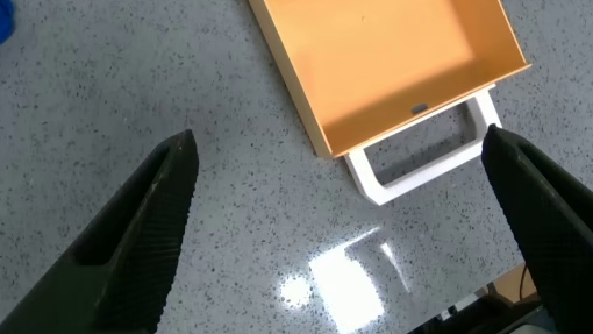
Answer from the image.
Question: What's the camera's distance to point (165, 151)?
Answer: Approximately 10.2 cm.

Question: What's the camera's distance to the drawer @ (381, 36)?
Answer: Approximately 36.3 cm.

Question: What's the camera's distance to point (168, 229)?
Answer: Approximately 9.5 cm.

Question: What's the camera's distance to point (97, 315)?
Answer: Approximately 6.4 cm.

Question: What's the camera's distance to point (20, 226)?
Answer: Approximately 31.8 cm.

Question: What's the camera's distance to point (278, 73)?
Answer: Approximately 35.0 cm.

